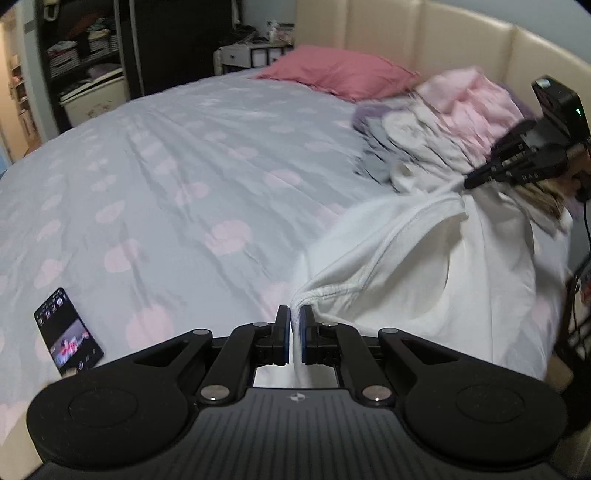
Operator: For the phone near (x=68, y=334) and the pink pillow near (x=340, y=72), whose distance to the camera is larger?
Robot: the pink pillow
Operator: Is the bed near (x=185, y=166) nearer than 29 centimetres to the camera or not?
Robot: no
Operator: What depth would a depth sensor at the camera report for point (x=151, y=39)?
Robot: 143.9 centimetres
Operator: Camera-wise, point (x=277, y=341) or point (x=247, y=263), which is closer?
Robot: point (x=277, y=341)
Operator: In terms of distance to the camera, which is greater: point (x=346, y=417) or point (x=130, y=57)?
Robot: point (x=130, y=57)
